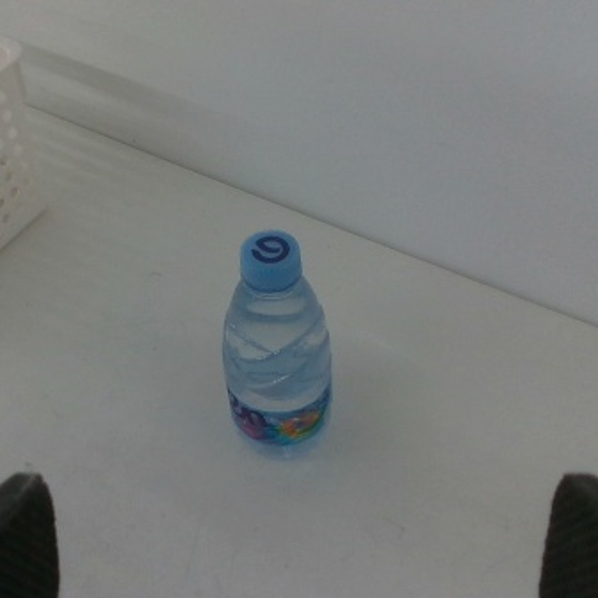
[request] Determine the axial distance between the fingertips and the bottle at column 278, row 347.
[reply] 309 millimetres ahead.
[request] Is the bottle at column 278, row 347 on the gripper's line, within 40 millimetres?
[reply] No.
